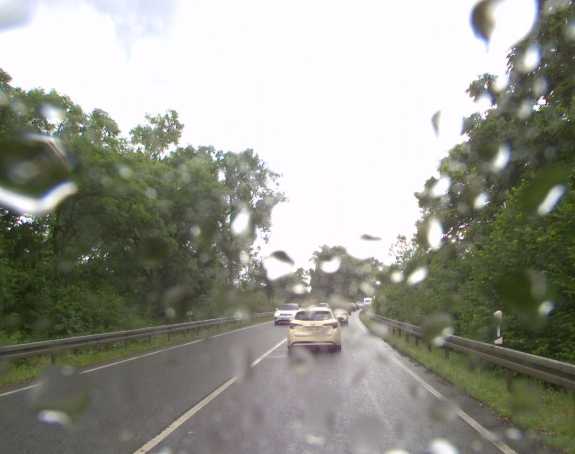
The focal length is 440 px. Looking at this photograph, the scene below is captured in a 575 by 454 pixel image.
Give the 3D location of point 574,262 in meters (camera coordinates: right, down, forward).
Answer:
(5.29, 0.63, 7.86)

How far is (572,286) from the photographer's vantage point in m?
7.69

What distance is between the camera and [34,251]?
688 inches

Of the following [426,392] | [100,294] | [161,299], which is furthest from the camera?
[161,299]

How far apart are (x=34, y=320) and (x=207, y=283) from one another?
2261 cm

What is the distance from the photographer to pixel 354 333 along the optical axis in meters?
22.3

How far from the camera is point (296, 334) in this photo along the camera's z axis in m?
13.2

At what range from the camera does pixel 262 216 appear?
2358 inches

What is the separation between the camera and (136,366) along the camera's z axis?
11.1 m

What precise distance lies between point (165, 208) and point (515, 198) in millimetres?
19078

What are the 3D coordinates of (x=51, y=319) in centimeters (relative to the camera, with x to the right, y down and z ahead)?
(-815, 324, 1564)

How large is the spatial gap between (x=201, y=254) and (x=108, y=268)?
23.8ft

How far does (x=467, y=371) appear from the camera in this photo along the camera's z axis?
860 cm

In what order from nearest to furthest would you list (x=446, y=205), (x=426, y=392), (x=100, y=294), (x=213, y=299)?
(x=426, y=392), (x=446, y=205), (x=100, y=294), (x=213, y=299)

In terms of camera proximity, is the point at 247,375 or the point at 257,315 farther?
the point at 257,315

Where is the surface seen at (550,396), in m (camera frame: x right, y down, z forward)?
(4.00, 2.52, 6.18)

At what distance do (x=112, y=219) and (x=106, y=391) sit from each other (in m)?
16.6

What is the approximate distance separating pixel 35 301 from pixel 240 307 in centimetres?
2576

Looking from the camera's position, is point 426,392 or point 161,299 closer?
point 426,392

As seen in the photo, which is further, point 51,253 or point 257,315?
point 257,315

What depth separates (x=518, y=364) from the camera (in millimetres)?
6197

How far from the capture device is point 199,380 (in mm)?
8886

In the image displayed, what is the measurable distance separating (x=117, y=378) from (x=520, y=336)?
28.0ft
